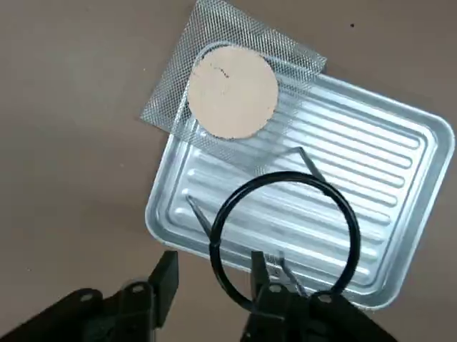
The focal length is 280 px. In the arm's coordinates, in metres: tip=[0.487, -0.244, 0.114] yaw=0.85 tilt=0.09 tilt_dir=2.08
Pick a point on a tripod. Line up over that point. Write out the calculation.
Tripod: pixel (282, 239)
Going straight down, the gripper lands at: (217, 246)
Offset right in the picture ≈ 0.061 m
Offset up in the picture ≈ -0.018 m (measured in the arm's xy plane; from this camera angle, the point appears above the landing spot)
Picture right, in the arm's axes = (cos(yaw), sin(yaw)) = (cos(0.85), sin(0.85)) = (0.660, 0.751)
Picture up, in the arm's axes = (-sin(yaw), cos(yaw)) = (-0.751, 0.660)
Move = offset right · picture right + offset up · picture up = 0.061 · (0.660, 0.751) + (-0.018) · (-0.751, 0.660) = (0.054, 0.034) m
New position = tip + move = (0.487, -0.244) + (0.054, 0.034) = (0.541, -0.210) m
Distance to move = √(0.054² + 0.034²) = 0.064 m
Lined up to begin with (within 0.02 m)? 0.064 ≥ 0.02, so no
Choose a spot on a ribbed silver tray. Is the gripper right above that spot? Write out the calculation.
Ribbed silver tray: pixel (400, 164)
Going straight down, the gripper lands at: (217, 246)
Offset right in the picture ≈ 0.178 m
Offset up in the picture ≈ 0.055 m
Picture right, in the arm's axes = (cos(yaw), sin(yaw)) = (cos(0.85), sin(0.85)) = (0.660, 0.751)
Picture up, in the arm's axes = (-sin(yaw), cos(yaw)) = (-0.751, 0.660)
Move = offset right · picture right + offset up · picture up = 0.178 · (0.660, 0.751) + 0.055 · (-0.751, 0.660) = (0.076, 0.170) m
New position = tip + move = (0.487, -0.244) + (0.076, 0.170) = (0.563, -0.074) m
Distance to move = √(0.076² + 0.170²) = 0.186 m
Lined up (within 0.02 m)? 0.186 ≥ 0.02, so no
